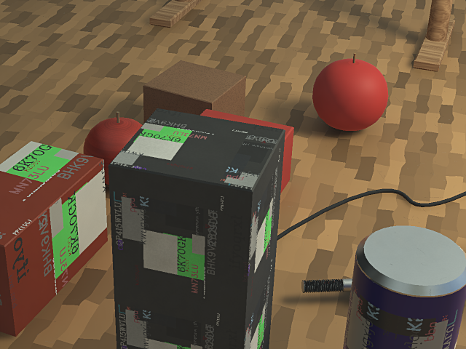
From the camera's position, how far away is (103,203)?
67.3cm

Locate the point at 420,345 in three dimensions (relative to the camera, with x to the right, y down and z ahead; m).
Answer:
(0.106, 0.096, 0.481)

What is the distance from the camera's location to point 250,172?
399 millimetres

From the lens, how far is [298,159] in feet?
2.706

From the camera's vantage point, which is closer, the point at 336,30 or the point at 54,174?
the point at 54,174

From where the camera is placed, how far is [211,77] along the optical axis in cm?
84.7

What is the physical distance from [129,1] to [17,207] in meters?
0.653

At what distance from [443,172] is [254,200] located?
461mm

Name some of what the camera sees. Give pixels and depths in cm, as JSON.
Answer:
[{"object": "box", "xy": [46, 227], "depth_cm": 59.9}]

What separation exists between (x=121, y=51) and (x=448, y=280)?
25.77 inches

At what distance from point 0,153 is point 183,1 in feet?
1.425

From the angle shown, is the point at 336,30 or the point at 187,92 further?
the point at 336,30

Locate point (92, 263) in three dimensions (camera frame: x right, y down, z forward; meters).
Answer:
(-0.110, 0.070, 0.671)

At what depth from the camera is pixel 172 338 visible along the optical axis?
0.445 meters

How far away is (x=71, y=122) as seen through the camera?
874 millimetres

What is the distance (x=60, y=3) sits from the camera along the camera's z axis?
3.845 feet

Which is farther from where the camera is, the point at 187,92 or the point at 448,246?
the point at 187,92

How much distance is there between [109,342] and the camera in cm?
59.4
